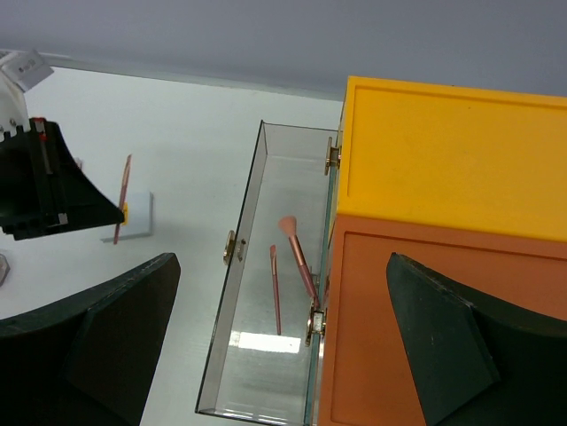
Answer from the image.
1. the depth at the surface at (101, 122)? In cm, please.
63.9 cm
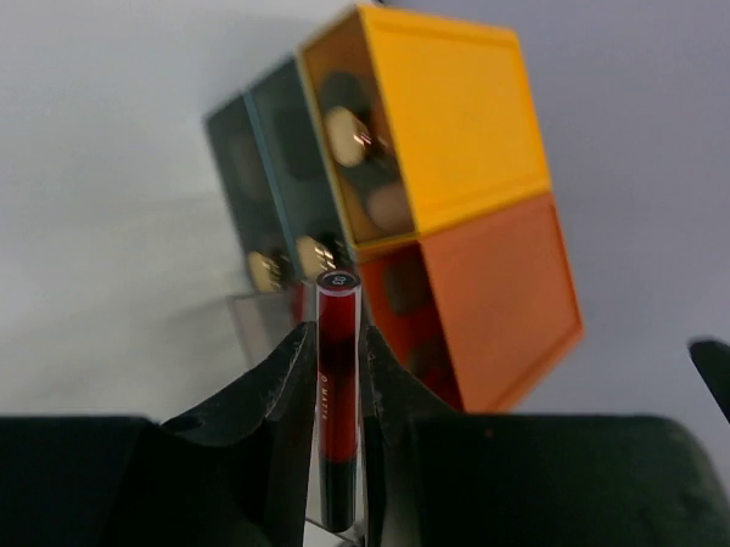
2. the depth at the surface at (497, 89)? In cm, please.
43.8 cm
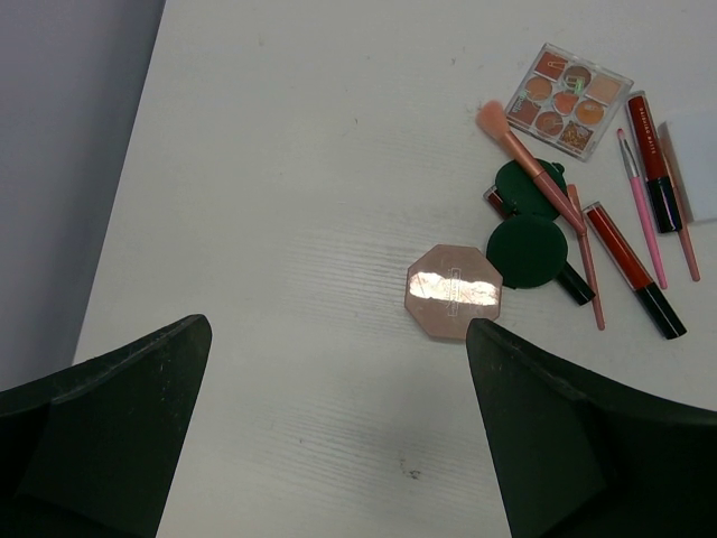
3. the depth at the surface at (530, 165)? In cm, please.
30.7 cm
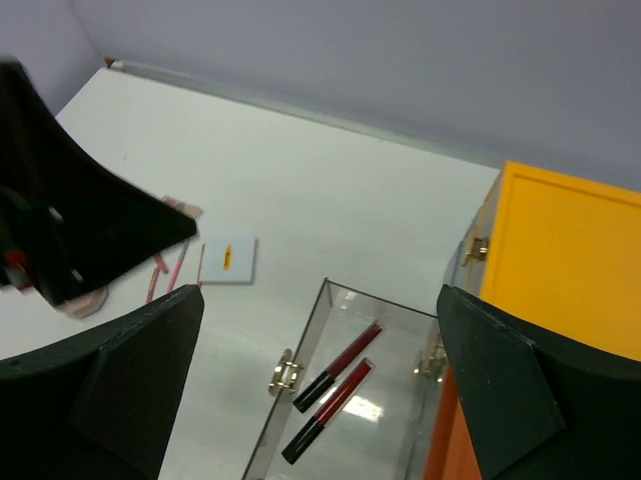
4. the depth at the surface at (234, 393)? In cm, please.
49.4 cm
